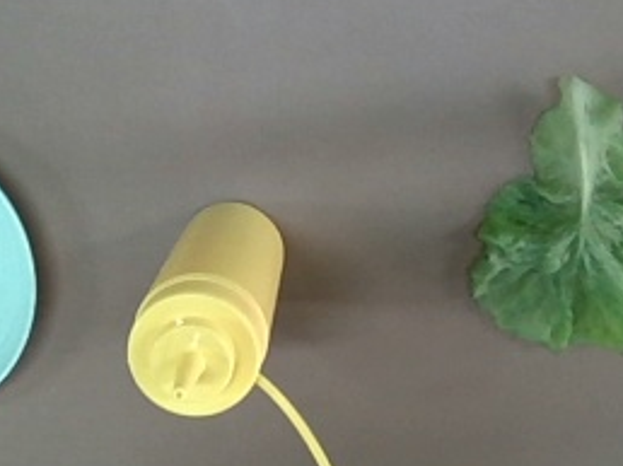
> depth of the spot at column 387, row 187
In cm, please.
Approx. 57.3 centimetres.
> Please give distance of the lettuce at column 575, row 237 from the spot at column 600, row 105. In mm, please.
Approx. 82 millimetres.
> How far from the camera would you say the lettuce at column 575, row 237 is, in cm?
Approx. 55.8 centimetres.
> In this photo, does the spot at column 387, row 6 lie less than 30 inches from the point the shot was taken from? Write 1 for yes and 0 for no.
1
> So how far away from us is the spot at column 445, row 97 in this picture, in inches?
Approx. 21.9 inches.
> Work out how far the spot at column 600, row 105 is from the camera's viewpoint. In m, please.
Approx. 0.530 metres.
